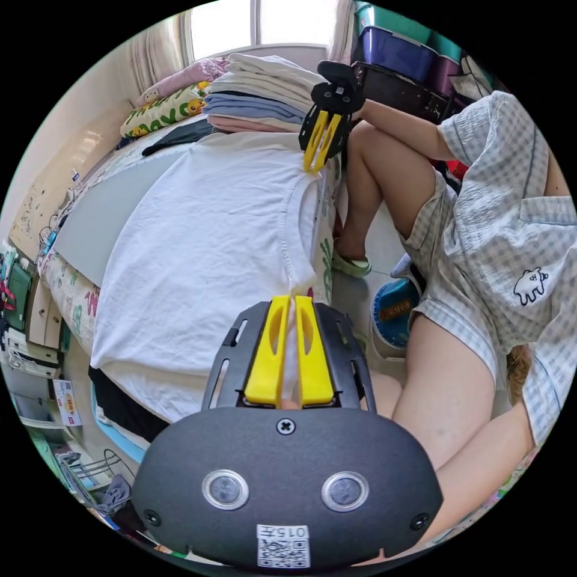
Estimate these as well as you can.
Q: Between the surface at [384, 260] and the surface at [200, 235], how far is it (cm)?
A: 98.3
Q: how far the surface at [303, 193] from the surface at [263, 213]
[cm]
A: 8.2
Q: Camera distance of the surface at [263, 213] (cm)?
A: 24.7
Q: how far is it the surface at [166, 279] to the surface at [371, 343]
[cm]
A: 81.5
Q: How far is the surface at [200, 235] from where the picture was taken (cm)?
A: 23.4
